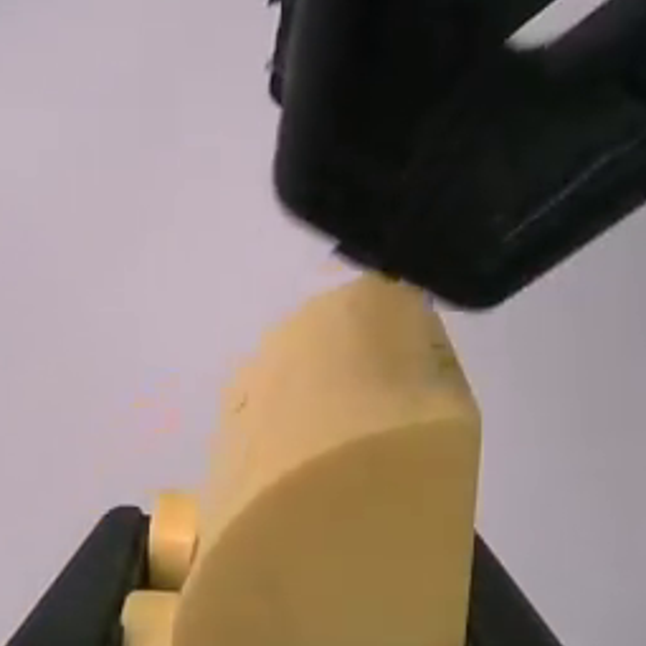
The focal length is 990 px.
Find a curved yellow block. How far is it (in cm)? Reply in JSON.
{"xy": [325, 594], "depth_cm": 6.6}
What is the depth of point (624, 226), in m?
0.277
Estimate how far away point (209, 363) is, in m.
0.321
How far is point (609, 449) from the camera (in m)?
0.252
